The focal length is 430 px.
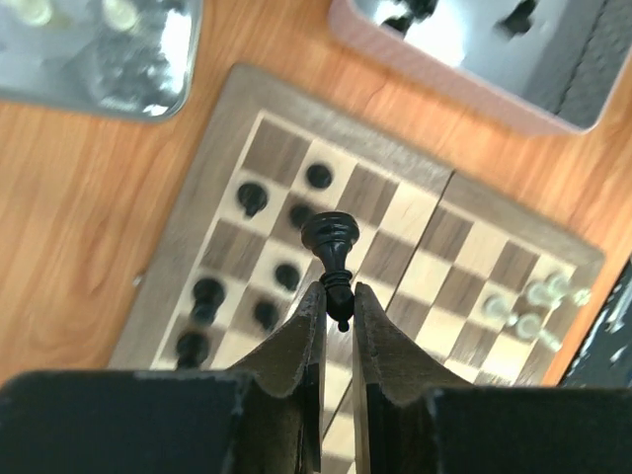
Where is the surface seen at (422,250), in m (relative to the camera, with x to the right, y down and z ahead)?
(0.068, 0.009, 0.270)

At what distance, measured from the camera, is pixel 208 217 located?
0.246 metres

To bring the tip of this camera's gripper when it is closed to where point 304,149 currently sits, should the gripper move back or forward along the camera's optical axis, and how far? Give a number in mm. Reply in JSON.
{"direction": "forward", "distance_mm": 97}

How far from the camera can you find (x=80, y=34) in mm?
237

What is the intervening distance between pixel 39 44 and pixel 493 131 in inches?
10.85

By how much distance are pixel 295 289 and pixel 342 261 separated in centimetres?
12.8

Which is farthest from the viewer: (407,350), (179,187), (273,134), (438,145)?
(438,145)

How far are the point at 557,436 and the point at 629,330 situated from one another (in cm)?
40.6

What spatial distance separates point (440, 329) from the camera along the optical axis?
0.934ft

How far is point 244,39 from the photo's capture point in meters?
0.253

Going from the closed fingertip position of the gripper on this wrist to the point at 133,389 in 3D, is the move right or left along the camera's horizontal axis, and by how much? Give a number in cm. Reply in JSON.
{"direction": "left", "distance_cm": 2.4}

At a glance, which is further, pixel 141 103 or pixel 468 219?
pixel 468 219

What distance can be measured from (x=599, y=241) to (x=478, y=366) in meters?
0.143

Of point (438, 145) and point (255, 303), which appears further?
point (438, 145)

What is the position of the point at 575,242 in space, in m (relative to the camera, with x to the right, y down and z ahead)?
(0.184, 0.004, 0.290)

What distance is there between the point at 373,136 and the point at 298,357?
19.1 cm

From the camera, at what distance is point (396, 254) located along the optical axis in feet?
0.879

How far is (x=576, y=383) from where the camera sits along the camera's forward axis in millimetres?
347

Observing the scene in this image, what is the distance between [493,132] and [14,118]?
0.291 meters

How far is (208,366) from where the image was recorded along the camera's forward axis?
0.263 meters

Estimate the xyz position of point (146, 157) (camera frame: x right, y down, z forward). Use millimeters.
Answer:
(-99, -47, 258)

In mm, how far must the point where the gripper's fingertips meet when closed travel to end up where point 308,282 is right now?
115

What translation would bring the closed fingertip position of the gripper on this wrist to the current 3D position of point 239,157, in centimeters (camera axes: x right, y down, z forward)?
(-5.1, -6.3, 9.3)

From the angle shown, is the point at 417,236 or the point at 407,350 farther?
the point at 417,236

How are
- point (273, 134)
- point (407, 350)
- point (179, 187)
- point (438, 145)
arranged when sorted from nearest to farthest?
point (407, 350), point (273, 134), point (179, 187), point (438, 145)

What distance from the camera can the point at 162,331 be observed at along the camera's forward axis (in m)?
0.255

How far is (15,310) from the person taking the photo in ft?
0.865
